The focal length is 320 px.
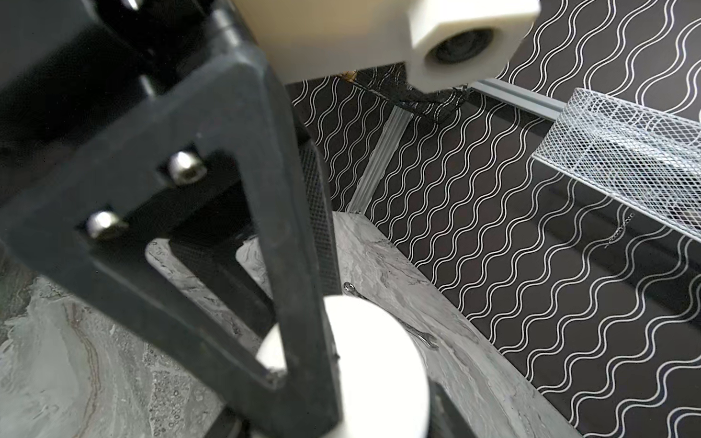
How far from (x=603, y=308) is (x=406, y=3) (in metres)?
0.64

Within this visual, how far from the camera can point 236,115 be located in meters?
0.06

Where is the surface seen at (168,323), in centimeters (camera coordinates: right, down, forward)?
(-4.0, 2.2, 6.8)

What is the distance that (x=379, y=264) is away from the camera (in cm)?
67.8

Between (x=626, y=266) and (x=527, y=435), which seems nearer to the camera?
(x=527, y=435)

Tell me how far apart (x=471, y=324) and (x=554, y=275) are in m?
0.17

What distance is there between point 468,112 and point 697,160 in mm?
384

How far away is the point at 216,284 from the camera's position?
0.383 feet

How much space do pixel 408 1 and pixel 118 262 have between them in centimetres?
9.4

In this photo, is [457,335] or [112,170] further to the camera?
[457,335]

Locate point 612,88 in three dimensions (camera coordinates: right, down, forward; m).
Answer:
(0.440, -0.206, 0.565)

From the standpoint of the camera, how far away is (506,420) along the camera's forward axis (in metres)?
0.46

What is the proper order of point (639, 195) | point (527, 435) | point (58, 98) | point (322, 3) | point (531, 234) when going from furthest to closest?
1. point (531, 234)
2. point (527, 435)
3. point (639, 195)
4. point (322, 3)
5. point (58, 98)

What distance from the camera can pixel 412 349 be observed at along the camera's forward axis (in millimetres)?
87

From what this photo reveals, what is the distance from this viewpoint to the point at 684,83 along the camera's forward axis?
1.662 ft

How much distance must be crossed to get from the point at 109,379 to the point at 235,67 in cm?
31.7

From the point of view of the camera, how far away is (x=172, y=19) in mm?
65

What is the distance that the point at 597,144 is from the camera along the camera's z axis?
18.79 inches

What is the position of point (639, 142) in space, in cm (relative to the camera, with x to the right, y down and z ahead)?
(41.5, -10.3, 48.4)

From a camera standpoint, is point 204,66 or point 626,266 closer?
point 204,66

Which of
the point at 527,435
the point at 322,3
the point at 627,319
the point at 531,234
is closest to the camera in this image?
the point at 322,3

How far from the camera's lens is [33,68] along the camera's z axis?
0.05m

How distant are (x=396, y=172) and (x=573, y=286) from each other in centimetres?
46.1
